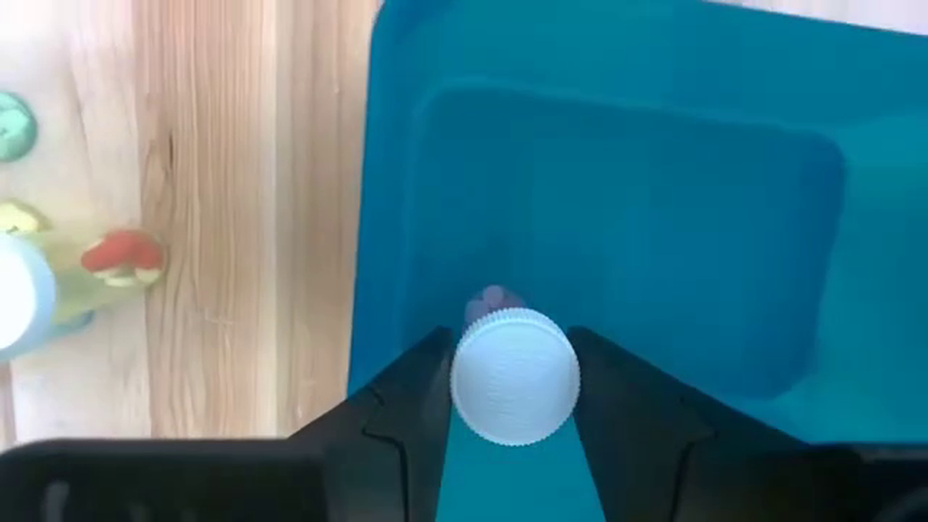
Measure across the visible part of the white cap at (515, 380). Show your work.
True span ≈ 2.6 cm
Edges: (515, 309), (515, 444)
Span in pixels = 444 - 309 = 135 px
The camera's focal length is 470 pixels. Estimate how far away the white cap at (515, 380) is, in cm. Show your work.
Distance from the camera = focal length · true span / span in pixels = 470 · 2.6 / 135 = 9.1 cm
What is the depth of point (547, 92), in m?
0.164
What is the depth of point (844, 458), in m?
0.037
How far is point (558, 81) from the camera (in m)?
0.163
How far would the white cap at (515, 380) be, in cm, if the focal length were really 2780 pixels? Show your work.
Distance from the camera = focal length · true span / span in pixels = 2780 · 2.6 / 135 = 53.5 cm
